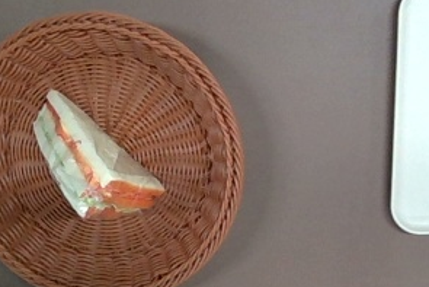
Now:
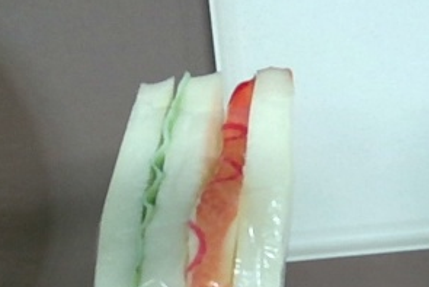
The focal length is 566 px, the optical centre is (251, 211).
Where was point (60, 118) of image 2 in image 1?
[287, 133]
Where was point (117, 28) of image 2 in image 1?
[332, 81]
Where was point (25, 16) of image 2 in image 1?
[276, 69]
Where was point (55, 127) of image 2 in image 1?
[284, 138]
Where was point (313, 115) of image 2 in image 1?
out of view
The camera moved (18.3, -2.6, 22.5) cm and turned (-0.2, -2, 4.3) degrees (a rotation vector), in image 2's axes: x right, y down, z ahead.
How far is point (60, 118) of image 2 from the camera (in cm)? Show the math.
Same point in image 1: (287, 133)
Lens distortion: small
Without the rotation = (287, 133) rotated by (0.2, 2, -4.3) degrees = (301, 128)
Disparity in x = 301 - 60 = 241 px
Pixels from centre = 301 - 251 = 50 px
Depth = (focal length · move right - pixels from centre · move ahead) / disparity = (566 · 18.3 - 50 · 22.5) / 241 = (10357.8 - 1125) / 241 = 9232.8 / 241 = 38.3 cm
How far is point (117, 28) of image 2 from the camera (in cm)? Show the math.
Same point in image 1: (332, 81)
Lens distortion: small
Without the rotation = (332, 81) rotated by (0.2, 2, -4.3) degrees = (342, 72)
Disparity in x = 342 - 117 = 225 px
Pixels from centre = 342 - 251 = 91 px
Depth = (focal length · move right - pixels from centre · move ahead) / disparity = (566 · 18.3 - 91 · 22.5) / 225 = (10357.8 - 2047.5) / 225 = 8310.3 / 225 = 36.9 cm
